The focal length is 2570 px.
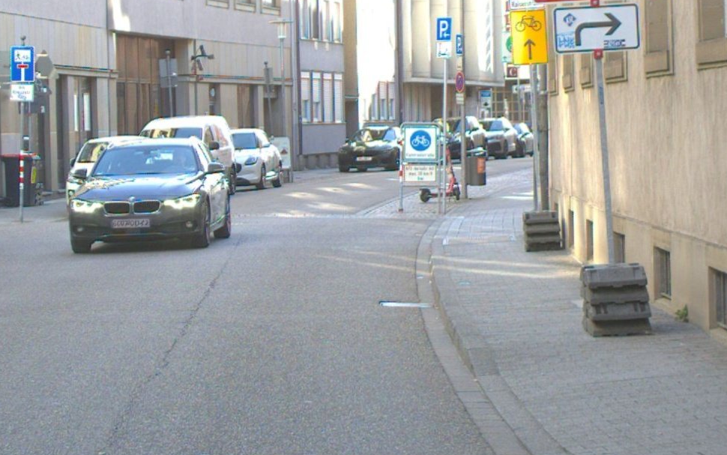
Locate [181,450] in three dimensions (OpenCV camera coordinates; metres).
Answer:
(-0.88, 1.07, 12.36)

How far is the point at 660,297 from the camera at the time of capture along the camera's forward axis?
68.7 feet

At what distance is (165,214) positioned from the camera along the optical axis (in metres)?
32.5

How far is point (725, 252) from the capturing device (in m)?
17.5

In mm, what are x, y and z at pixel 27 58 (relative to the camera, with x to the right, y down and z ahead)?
(-6058, -3018, 46081)

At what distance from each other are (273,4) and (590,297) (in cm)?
5511

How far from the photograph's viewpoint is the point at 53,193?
51447 mm

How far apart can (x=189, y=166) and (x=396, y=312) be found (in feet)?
47.6

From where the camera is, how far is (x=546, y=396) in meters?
14.8

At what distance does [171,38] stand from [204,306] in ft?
148

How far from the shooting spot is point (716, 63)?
58.2 feet

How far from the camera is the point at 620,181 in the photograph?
2447 centimetres

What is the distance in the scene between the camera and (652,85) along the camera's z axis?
2155 centimetres

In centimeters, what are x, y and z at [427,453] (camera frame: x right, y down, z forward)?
(31, 109, 1250)

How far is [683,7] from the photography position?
20.3m
